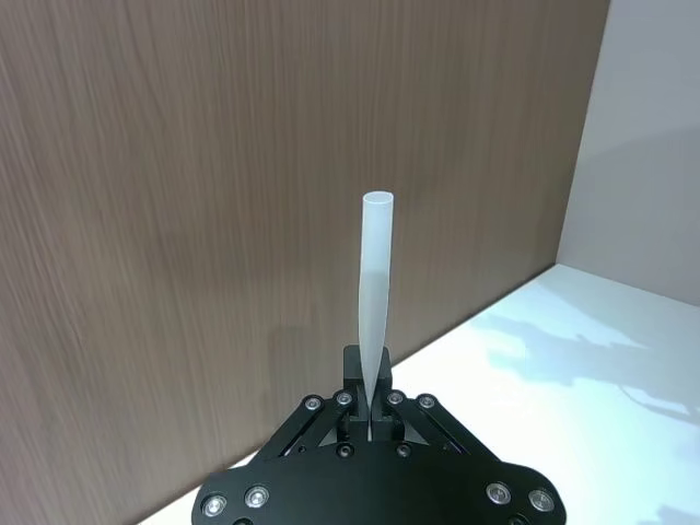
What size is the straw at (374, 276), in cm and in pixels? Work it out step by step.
Actual size ≈ 7.3 cm
Edges: (369, 408), (378, 192)
Apparent size = sqrt((378 - 369)^2 + (408 - 192)^2) = 216 px
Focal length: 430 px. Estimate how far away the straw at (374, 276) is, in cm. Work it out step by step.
Distance = focal length * actual size / apparent size = 430 * 7.3 / 216 = 14.5 cm
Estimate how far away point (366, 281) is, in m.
0.142
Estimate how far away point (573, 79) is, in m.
0.606
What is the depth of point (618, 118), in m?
0.650
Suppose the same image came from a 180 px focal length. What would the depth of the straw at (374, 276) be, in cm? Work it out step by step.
Distance = focal length * actual size / apparent size = 180 * 7.3 / 216 = 6.1 cm
